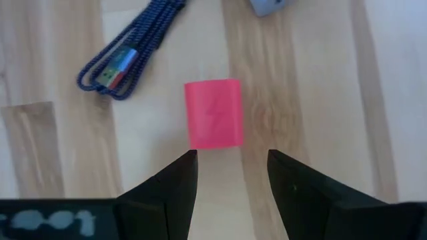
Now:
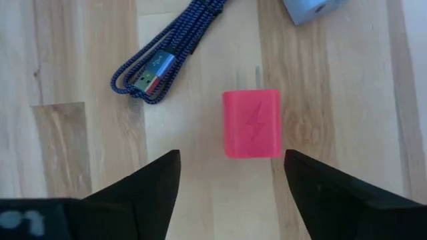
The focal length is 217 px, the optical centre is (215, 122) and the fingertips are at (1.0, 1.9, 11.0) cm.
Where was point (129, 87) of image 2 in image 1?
[95, 83]
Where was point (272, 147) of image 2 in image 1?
[233, 135]
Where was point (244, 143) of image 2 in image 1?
[205, 133]
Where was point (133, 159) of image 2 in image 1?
[103, 156]
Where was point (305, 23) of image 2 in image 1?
[269, 14]
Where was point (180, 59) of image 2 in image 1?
[145, 54]
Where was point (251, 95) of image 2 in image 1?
[210, 85]
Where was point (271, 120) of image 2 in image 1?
[231, 109]
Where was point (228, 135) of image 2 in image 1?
[190, 126]
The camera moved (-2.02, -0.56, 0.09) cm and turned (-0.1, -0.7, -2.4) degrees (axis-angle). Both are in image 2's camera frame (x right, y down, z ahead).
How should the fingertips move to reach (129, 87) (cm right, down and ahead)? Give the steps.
In image 1: (95, 83)
Lens distortion: small
Corrected for the turn = (95, 83) rotated by (0.1, 0.7, 2.4) degrees = (100, 78)
Disparity in x = 100 - 129 = -29 px
Pixels from centre = 100 - 215 = -115 px
Depth = (focal length × move right - pixels from centre × move ahead) / disparity = (217 × (-2.02) - (-115) × 0.09) / (-29) = (-438.34 - (-10.35)) / (-29) = -427.99 / (-29) = 14.8 cm
Right of the camera = (x - centre x) × depth / focal length = (129 - 215) × 14.8 / 217 = -5.9 cm
Down from the camera = (y - centre y) × depth / focal length = (87 - 122) × 14.8 / 217 = -2.4 cm
From the fingertips = (right, down, depth) - fingertips = (-5.9, -2.4, 14.8) - (1.0, 1.9, 11.0) = (-6.9, -4.3, 3.8) cm
Is that point where the fingertips would close? no
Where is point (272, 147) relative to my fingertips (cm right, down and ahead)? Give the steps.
In image 1: (233, 135)
Lens distortion: small
Corrected for the turn = (233, 135) rotated by (0.1, 0.7, 2.4) degrees = (235, 135)
Disparity in x = 235 - 272 = -37 px
Pixels from centre = 235 - 215 = 20 px
Depth = (focal length × move right - pixels from centre × move ahead) / disparity = (217 × (-2.02) - 20 × 0.09) / (-37) = (-438.34 - 1.8) / (-37) = -440.14 / (-37) = 11.9 cm
Right of the camera = (x - centre x) × depth / focal length = (272 - 215) × 11.9 / 217 = 3.1 cm
Down from the camera = (y - centre y) × depth / focal length = (147 - 122) × 11.9 / 217 = 1.4 cm
From the fingertips = (right, down, depth) - fingertips = (3.1, 1.4, 11.9) - (1.0, 1.9, 11.0) = (2.1, -0.5, 0.9) cm
Is that point where the fingertips would close? maybe
